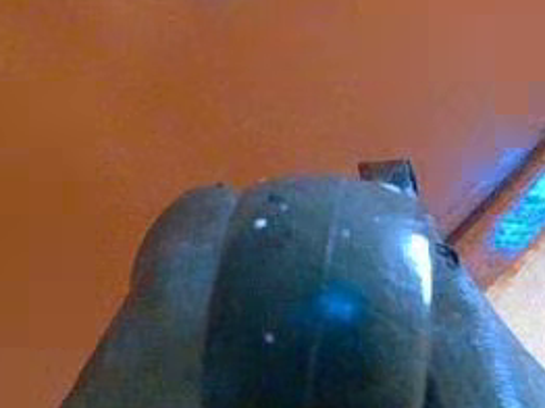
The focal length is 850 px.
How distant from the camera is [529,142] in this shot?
2.032 feet

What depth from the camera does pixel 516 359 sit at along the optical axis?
68 millimetres

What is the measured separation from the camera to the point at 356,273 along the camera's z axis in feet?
0.198

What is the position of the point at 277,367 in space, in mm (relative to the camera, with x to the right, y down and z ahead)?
(0, 11, 57)

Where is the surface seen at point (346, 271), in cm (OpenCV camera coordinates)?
(0.5, 0.5, 6.0)

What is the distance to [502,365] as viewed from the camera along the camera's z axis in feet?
0.216

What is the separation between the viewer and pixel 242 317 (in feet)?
0.191

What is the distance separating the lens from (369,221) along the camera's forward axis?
6.5cm

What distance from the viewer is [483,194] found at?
626 millimetres

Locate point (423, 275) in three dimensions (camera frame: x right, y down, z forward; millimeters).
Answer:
(11, 5, 65)

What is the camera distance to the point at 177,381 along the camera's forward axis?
6.2cm

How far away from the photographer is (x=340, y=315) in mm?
58
